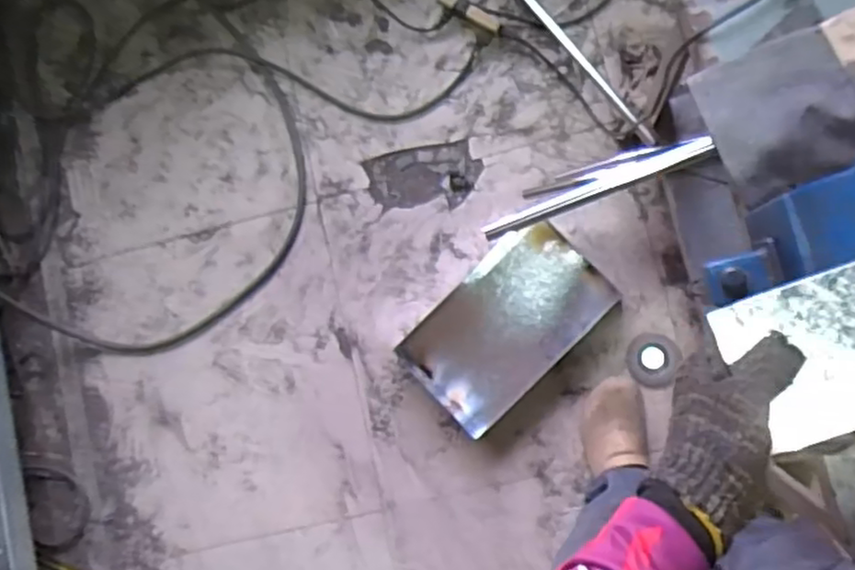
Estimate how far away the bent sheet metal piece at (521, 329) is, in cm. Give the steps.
Opposite edges: (432, 398), (579, 252)
Real span ≈ 37.9 cm
Span in the image = √((579 - 432)² + (398 - 252)²) = 207 px
Focal length ≈ 680 px
Depth = focal length · real span / span in the image = 680 · 37.9 / 207 = 124.5 cm
